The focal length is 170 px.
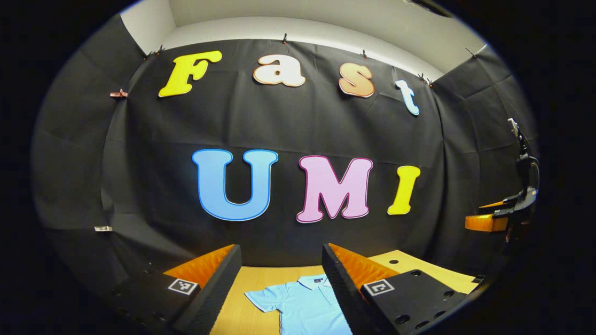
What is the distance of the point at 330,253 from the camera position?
0.123 meters

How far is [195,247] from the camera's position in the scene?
61.0cm

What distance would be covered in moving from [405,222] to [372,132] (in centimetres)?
60.4

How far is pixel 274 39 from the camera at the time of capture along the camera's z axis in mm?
666

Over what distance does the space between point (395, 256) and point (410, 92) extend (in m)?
1.119

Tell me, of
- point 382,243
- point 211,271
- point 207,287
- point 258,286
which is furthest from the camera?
point 382,243

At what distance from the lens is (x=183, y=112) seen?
0.550 m

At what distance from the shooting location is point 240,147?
24.20 inches

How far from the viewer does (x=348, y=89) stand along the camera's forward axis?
71.4 centimetres

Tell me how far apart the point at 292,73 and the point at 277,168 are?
0.493 meters

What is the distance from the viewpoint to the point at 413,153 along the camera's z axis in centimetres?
78.0

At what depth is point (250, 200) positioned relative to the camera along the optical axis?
0.626 m

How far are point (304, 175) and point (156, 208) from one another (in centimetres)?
67.5

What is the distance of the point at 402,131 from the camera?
767 mm

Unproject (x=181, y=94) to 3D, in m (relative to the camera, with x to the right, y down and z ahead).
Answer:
(-0.489, -0.364, 0.544)

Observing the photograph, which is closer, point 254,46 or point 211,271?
point 211,271

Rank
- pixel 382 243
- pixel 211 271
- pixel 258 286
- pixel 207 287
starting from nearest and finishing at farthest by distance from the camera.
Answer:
pixel 207 287 → pixel 211 271 → pixel 258 286 → pixel 382 243

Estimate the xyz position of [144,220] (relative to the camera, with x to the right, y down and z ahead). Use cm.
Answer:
(-69.6, 27.8, 51.1)

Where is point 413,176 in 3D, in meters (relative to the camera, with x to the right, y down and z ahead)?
(0.634, 0.056, 0.784)

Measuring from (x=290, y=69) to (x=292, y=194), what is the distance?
0.639m

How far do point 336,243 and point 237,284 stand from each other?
50.1cm

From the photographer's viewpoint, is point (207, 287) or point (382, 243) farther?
point (382, 243)

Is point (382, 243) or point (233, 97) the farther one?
point (382, 243)
